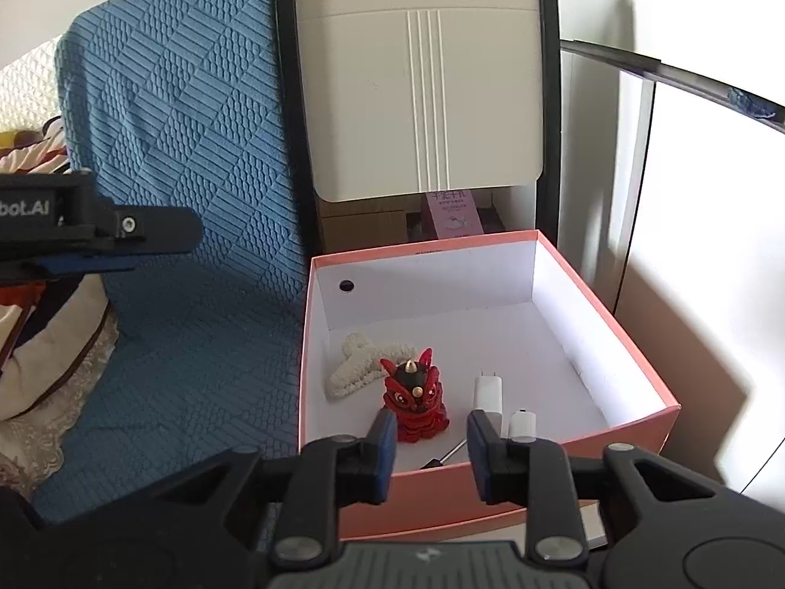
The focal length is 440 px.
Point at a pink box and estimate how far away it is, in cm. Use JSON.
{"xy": [451, 213], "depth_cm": 142.0}
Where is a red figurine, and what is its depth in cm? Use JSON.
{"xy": [414, 391], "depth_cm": 40.6}
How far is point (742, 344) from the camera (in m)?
0.371
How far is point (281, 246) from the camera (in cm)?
55.8
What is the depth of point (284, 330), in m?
0.606
